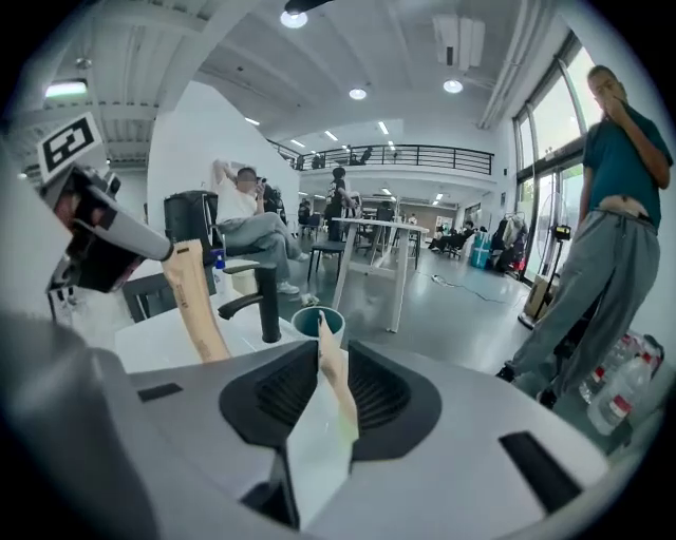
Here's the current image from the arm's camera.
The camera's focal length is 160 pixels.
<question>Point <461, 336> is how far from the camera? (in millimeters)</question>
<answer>1005 mm</answer>
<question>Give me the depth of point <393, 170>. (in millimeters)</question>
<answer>4725 mm</answer>
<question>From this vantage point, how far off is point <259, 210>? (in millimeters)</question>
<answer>1509 mm</answer>
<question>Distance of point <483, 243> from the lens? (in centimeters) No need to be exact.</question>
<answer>296 cm</answer>
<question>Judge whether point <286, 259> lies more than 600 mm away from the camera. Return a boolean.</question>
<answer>true</answer>
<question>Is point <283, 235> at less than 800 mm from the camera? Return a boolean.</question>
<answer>false</answer>
